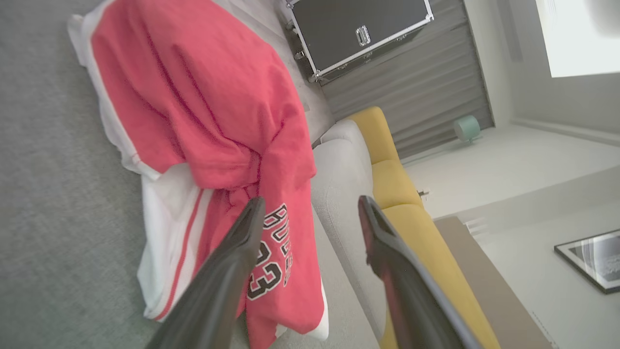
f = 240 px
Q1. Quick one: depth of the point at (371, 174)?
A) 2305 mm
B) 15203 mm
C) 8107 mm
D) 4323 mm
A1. A) 2305 mm

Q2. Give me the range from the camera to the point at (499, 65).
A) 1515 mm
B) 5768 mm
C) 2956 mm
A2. C) 2956 mm

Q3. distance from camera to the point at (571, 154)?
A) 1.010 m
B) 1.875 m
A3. B) 1.875 m

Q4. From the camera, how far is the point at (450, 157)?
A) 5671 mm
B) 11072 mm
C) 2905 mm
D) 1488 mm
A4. C) 2905 mm

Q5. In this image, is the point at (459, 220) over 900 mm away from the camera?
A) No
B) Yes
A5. B) Yes

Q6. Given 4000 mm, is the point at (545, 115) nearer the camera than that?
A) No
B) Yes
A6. B) Yes

